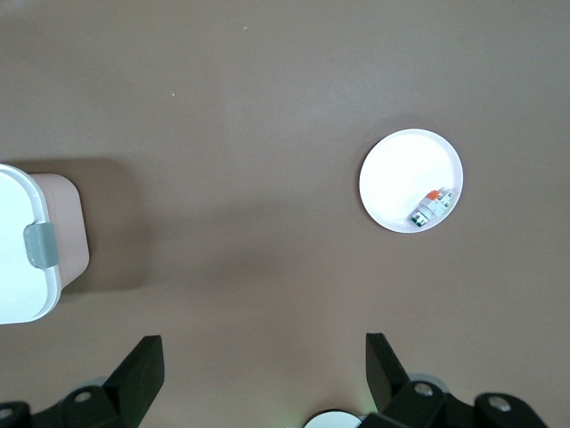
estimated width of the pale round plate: 19 cm
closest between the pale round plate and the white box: the white box
